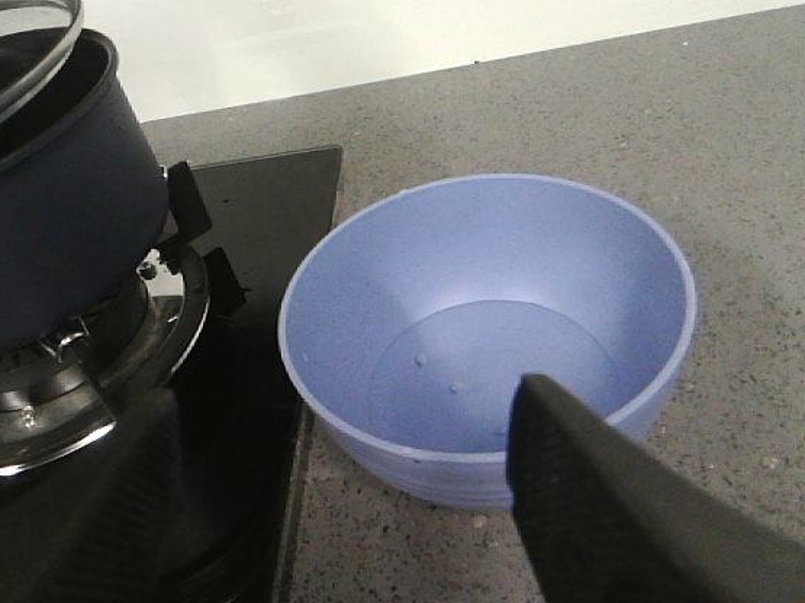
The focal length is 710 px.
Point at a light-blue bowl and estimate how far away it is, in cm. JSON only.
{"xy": [464, 284], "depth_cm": 33.3}
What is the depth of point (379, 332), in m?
0.32
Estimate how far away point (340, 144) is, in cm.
51.2
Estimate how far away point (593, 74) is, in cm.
50.3
